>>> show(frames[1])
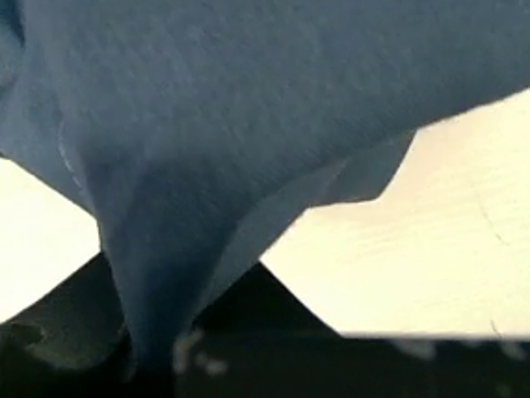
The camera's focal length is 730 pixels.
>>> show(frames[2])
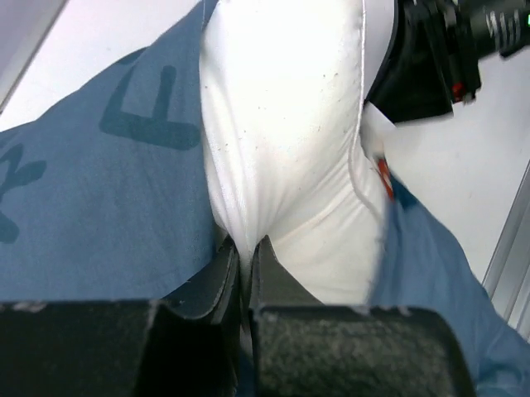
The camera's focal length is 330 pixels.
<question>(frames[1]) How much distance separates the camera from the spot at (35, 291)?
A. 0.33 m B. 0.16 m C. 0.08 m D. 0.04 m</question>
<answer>A.</answer>
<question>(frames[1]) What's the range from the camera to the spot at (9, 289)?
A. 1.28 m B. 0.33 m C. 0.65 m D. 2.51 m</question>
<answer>B.</answer>
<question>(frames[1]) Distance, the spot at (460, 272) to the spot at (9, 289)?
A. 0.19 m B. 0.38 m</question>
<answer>A.</answer>
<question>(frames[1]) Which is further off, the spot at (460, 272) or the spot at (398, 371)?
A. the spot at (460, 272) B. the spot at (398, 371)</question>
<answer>A.</answer>
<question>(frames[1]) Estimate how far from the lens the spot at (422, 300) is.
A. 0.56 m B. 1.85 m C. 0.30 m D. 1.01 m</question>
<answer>C.</answer>
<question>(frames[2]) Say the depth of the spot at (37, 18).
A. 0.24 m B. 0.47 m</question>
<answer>B.</answer>
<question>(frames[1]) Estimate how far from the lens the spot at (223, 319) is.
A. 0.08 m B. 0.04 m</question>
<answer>A.</answer>
